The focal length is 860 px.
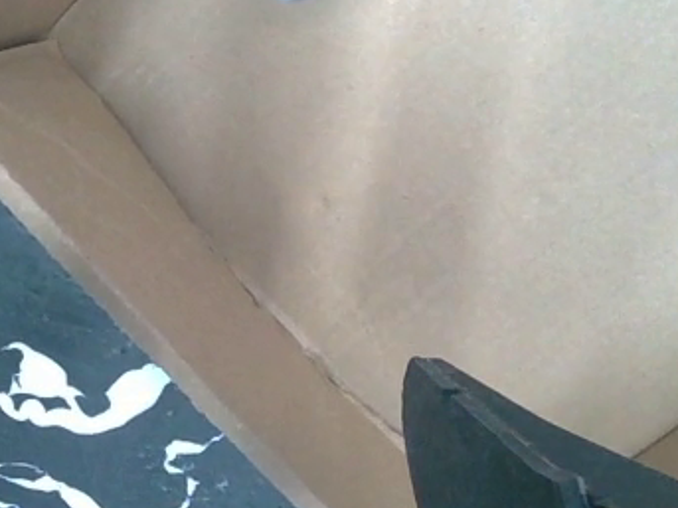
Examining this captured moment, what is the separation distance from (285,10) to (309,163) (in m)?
0.036

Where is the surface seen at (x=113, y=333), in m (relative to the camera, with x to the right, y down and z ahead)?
(-0.061, 0.021, 0.225)

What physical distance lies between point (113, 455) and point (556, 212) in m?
0.133

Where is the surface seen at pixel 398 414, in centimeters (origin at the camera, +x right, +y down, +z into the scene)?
(1.5, 4.2, 22.8)

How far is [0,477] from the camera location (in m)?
0.236

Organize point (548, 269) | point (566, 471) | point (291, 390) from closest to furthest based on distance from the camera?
point (566, 471) < point (291, 390) < point (548, 269)

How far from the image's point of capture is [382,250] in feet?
0.712

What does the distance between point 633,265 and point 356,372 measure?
0.233ft

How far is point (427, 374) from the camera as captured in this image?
0.454 feet

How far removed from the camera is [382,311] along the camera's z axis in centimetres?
22.1

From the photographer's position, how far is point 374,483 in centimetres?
19.7

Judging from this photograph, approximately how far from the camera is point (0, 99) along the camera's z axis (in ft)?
0.546

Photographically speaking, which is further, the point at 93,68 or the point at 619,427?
the point at 619,427

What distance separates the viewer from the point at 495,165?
0.694 feet

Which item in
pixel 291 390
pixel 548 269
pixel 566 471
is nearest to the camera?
pixel 566 471

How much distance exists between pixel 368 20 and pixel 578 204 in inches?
2.59

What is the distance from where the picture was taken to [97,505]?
0.238 meters

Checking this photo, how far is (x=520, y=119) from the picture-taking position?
20.9 cm

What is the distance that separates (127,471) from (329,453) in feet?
0.250

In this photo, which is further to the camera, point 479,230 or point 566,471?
point 479,230

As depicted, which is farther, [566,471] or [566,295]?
[566,295]

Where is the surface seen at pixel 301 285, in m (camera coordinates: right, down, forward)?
(-0.010, 0.008, 0.219)

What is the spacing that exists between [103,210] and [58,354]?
0.228 feet
